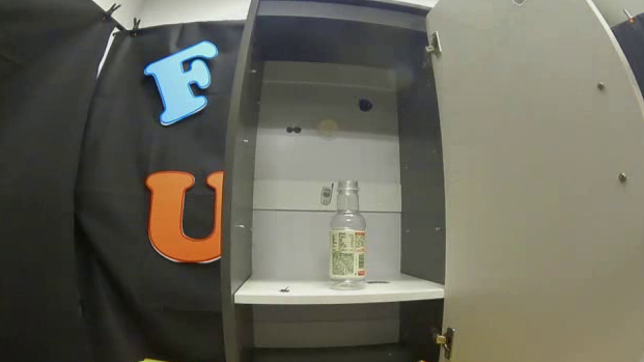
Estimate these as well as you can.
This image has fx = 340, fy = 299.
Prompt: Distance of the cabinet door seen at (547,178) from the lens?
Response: 29.5 cm

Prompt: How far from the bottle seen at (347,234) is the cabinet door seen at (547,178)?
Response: 31.6 cm

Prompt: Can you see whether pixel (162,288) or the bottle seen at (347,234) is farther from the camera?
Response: pixel (162,288)

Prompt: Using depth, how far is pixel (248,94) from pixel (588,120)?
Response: 51.7 cm

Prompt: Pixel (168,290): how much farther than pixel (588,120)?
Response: 59.1 cm

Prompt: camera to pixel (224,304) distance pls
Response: 42.2 cm

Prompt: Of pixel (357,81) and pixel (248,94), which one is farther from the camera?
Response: pixel (357,81)

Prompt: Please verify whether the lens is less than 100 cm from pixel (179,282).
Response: yes

